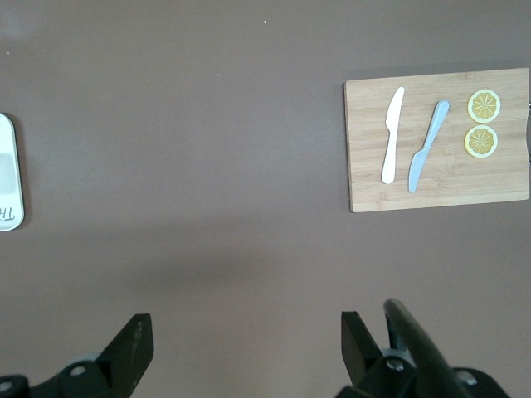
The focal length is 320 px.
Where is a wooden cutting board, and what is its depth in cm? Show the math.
Position in the image: (364, 186)
Edges: (434, 74), (443, 205)
Size in pixels = √((443 - 434)² + (205 - 74)²) = 131 px
Real size ≈ 24.0 cm
Distance from the camera = focal length × real size / size in pixels = 320 × 24.0 / 131 = 58.6 cm
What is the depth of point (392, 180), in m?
0.585
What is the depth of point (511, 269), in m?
0.611
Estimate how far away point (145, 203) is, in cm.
60.2
